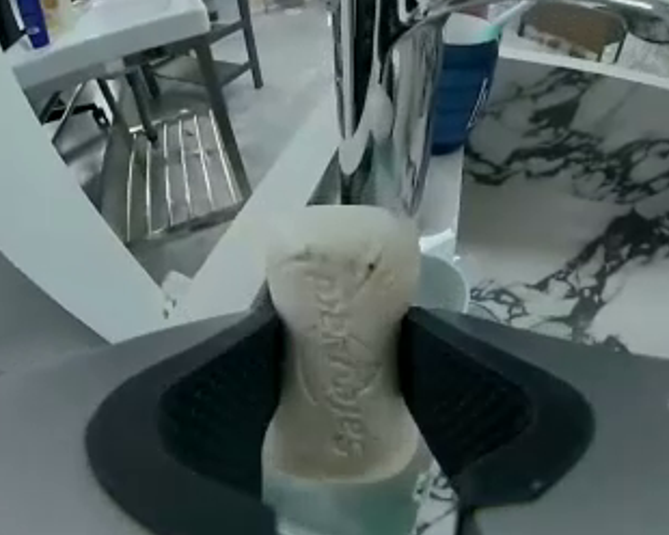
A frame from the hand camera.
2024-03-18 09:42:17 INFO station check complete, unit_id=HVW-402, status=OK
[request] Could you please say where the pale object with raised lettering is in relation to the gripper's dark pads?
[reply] The pale object is held between the gripper's two dark pads.
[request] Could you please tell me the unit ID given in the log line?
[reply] HVW-402
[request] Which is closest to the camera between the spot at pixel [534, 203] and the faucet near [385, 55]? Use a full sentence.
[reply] For the spot at pixel [534, 203] versus the faucet near [385, 55], closer to the camera is the faucet near [385, 55].
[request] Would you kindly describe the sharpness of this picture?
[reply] Somewhat soft and blurry.
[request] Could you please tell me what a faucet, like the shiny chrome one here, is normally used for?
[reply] It is normally used to control and dispense running water.
